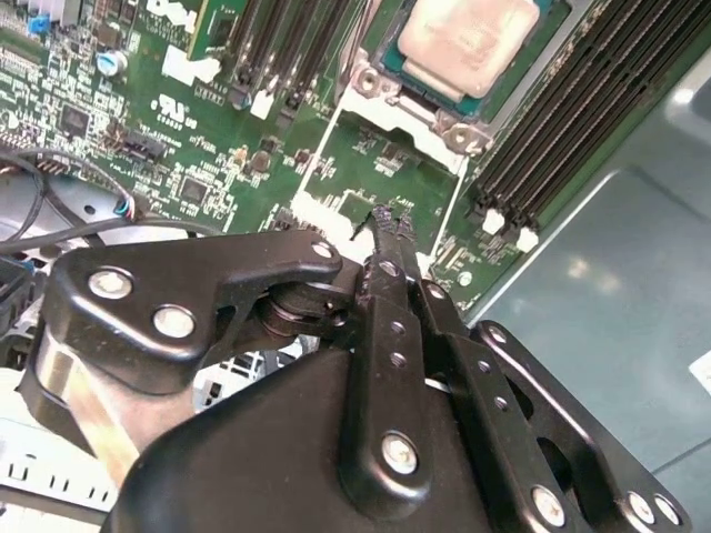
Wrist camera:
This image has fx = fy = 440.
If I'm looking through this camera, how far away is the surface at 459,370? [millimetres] approximately 91 millimetres
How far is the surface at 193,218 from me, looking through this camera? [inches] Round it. approximately 9 inches
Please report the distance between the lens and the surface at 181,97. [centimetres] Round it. approximately 19 centimetres
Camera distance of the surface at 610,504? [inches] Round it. approximately 3 inches
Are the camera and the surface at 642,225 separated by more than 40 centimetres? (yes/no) no
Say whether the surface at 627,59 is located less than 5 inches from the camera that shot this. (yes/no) no
